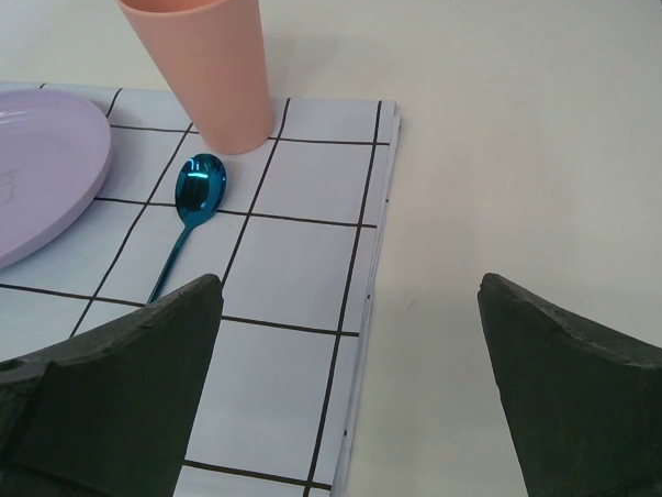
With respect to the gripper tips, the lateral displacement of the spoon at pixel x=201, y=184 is 108 millimetres left.
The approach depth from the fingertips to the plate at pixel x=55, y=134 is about 221 millimetres.
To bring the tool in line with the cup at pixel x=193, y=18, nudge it left.
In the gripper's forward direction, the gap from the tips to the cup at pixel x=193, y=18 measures 173 millimetres.
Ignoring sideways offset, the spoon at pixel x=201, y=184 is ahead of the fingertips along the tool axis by 141 millimetres.
